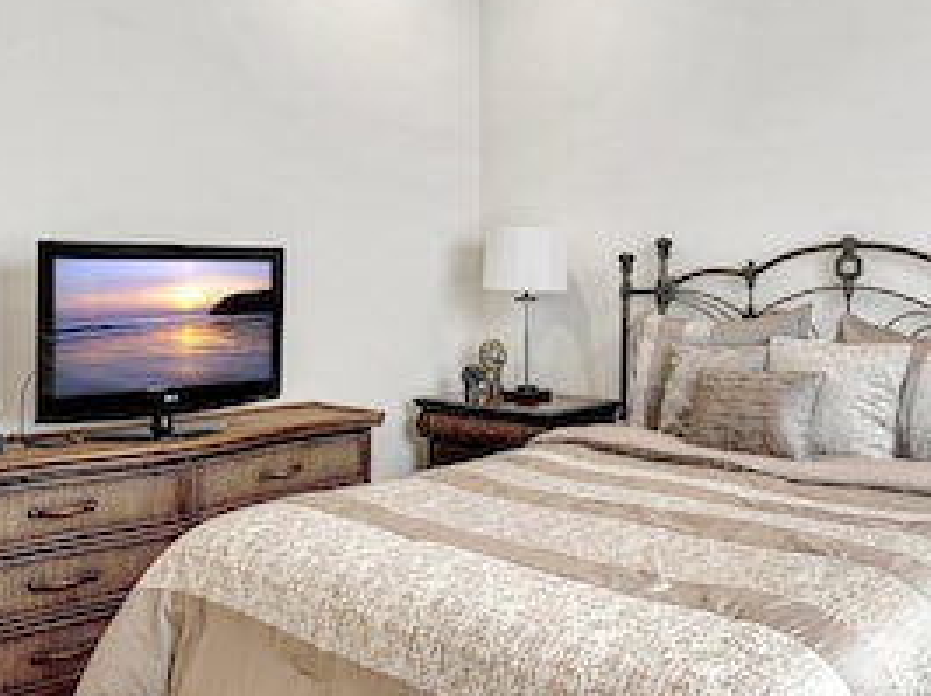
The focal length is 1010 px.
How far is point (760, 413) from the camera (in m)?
2.884
